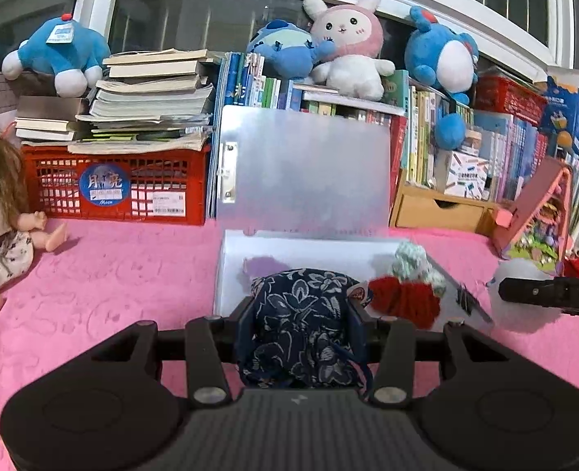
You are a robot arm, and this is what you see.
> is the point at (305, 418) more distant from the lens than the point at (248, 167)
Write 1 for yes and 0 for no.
0
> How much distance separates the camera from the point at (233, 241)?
~43.2 centimeters
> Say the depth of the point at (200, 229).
~50.2 centimeters
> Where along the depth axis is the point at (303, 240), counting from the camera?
~45.3 centimeters
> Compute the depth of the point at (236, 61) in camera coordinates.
~44.1 centimeters
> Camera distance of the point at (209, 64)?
~43.6 centimeters
